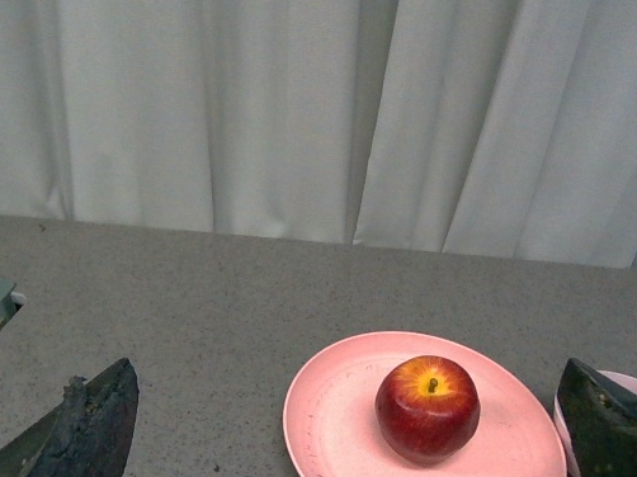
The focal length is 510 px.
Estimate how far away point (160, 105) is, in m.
0.637
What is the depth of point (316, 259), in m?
0.683
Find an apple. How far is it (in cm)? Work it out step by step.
Position in the image: (428, 402)
Opposite edges: (404, 361), (451, 454)
Span in the image = √((451 - 404)² + (454 - 361)²) = 104 px
Real span ≈ 7.7 cm
Distance from the camera = focal length · real span / span in the image = 510 · 7.7 / 104 = 37.8 cm
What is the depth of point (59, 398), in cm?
46.1
